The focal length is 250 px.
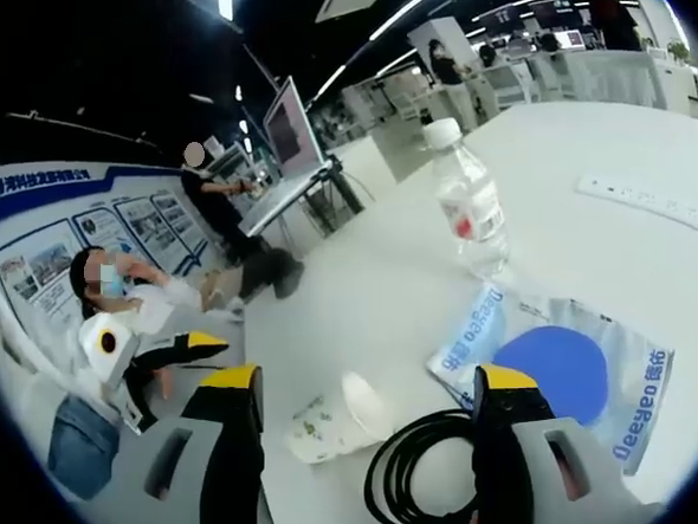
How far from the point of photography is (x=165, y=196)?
3.25 meters

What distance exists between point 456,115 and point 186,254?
460.1 cm

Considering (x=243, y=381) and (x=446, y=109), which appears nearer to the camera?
(x=243, y=381)

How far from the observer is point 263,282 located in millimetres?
1680

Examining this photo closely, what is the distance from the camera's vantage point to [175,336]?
0.24 meters

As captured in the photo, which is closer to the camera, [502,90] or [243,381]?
[243,381]

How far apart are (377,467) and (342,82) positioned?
5.55m

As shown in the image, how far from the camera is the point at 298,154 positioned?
639 mm

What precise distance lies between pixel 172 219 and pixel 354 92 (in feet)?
13.72

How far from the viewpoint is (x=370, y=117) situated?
462.7cm

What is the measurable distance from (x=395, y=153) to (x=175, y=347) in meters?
4.58

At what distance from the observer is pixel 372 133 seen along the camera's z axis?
15.682 ft

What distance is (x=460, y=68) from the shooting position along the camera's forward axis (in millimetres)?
2416

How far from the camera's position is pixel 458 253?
1.043 feet

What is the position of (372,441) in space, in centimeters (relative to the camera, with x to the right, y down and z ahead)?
(1.6, 14.5, 16.3)

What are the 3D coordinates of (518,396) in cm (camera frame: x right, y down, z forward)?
(6.3, 5.2, 6.9)

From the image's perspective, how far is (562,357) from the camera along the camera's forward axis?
131 millimetres

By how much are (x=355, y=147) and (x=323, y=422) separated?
2049mm

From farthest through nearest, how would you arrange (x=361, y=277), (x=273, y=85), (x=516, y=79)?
(x=516, y=79) → (x=273, y=85) → (x=361, y=277)

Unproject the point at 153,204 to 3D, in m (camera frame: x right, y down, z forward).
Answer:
(-2.901, -0.821, 2.777)

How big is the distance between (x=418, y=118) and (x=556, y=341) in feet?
16.57

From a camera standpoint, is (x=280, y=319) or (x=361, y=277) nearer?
(x=361, y=277)

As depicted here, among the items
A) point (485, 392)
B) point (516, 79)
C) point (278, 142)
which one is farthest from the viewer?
point (516, 79)
